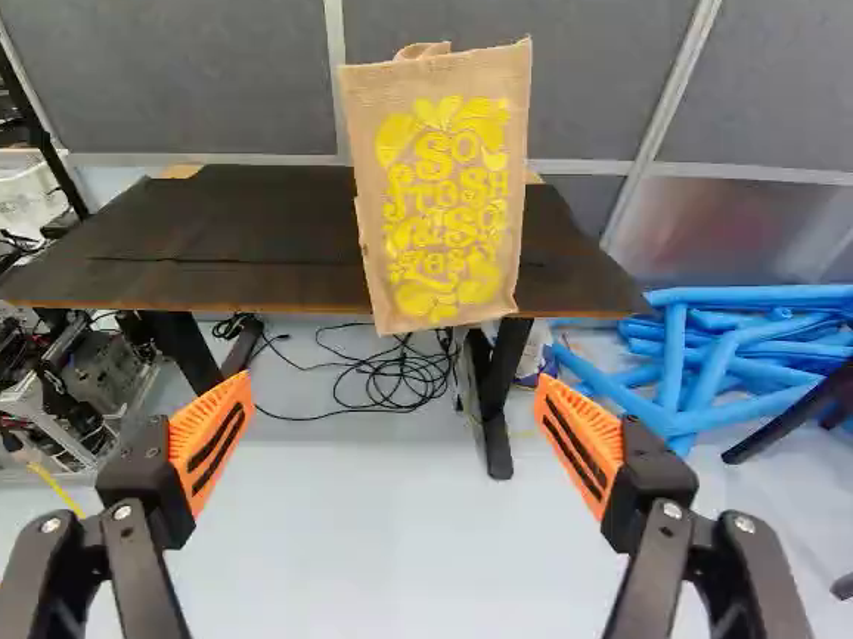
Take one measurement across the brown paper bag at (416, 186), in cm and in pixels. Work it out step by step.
Actual span ~ 21.2 cm
Opposite edges: (357, 194), (524, 174)
Span in the image = sqrt((524 - 357)**2 + (194 - 174)**2) = 168 px
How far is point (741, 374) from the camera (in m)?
1.15
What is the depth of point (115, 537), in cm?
9.8
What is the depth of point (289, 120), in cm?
98.2
